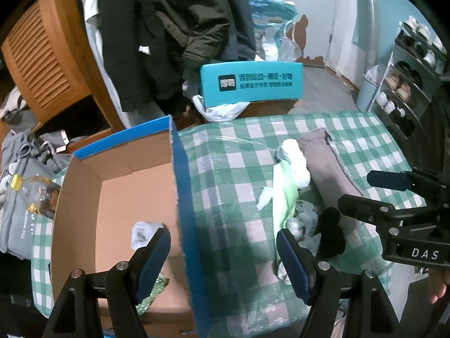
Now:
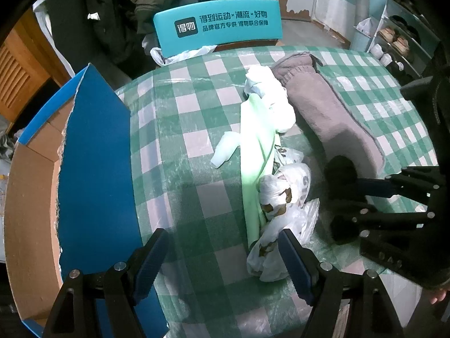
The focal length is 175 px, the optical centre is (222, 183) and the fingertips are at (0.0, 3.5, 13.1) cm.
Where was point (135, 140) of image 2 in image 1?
[195, 182]
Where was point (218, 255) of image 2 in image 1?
[257, 267]
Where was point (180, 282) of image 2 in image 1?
[229, 285]
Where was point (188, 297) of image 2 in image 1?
[233, 296]
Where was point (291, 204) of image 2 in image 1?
[305, 235]
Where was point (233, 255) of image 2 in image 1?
[267, 268]
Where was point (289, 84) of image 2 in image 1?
[307, 154]
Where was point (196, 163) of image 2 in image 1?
[244, 206]
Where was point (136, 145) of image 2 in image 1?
[196, 186]
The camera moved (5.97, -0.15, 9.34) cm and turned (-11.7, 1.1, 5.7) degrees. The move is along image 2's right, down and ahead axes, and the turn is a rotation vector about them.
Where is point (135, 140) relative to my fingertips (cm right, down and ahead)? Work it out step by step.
In image 1: (195, 182)
Lens distortion: too large to triangulate
Depth ≈ 20.7 cm
Right of the camera ≈ -11.6 cm
Down from the camera ≈ -5.7 cm
From the fingertips = (right, down, depth) − fingertips = (-11.6, -5.7, 20.7) − (0.0, 3.5, 13.1) = (-11.6, -9.2, 7.6) cm
Would closing now pinch that exact spot? no
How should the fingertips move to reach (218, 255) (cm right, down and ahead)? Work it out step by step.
In image 1: (257, 267)
Lens distortion: too large to triangulate
Depth ≈ 15.7 cm
Right of the camera ≈ -0.4 cm
Down from the camera ≈ 6.9 cm
From the fingertips = (right, down, depth) − fingertips = (-0.4, 6.9, 15.7) − (0.0, 3.5, 13.1) = (-0.4, 3.4, 2.6) cm
Would closing now pinch that exact spot? no
